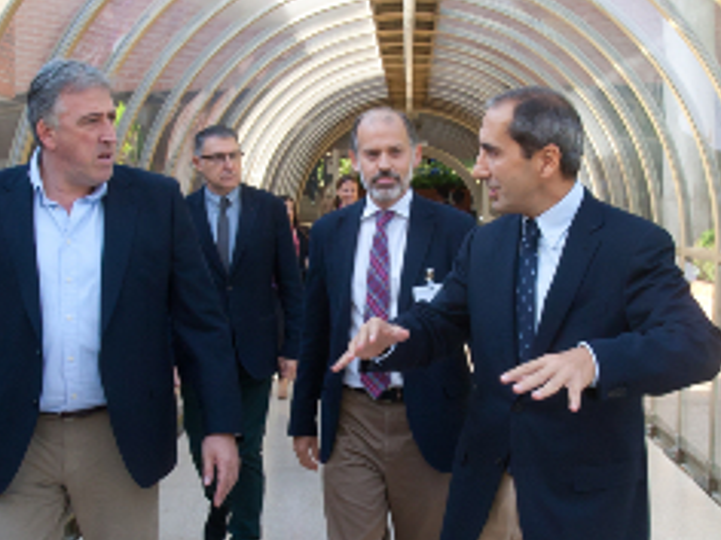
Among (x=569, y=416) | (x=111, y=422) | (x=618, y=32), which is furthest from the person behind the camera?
(x=618, y=32)

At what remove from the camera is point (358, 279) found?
4.07m

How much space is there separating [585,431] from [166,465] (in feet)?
4.04

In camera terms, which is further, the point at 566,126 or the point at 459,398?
the point at 459,398

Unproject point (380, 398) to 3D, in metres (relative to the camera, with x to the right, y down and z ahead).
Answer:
(0.06, 0.38, 3.87)

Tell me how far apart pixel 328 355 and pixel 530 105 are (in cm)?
142

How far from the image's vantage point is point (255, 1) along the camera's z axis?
10.1 m

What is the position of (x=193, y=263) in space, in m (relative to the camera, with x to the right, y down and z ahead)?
(-0.46, -0.02, 3.64)

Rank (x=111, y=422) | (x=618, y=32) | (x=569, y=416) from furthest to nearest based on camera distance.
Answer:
(x=618, y=32) → (x=111, y=422) → (x=569, y=416)

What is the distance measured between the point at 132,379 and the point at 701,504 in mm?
4793

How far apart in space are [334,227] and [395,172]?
29cm

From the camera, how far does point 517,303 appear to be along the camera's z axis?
302cm

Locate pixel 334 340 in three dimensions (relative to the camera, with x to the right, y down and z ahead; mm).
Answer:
(-80, 220, 4084)

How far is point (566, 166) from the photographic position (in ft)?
9.78

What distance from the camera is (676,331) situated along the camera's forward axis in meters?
2.71

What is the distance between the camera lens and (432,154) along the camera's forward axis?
30.6 m

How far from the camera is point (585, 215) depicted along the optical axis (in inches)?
116

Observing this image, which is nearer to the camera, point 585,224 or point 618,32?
point 585,224

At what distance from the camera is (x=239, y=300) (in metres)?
5.87

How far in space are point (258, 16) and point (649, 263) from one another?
784cm

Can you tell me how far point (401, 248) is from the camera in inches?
159

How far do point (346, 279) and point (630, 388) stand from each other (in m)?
1.57
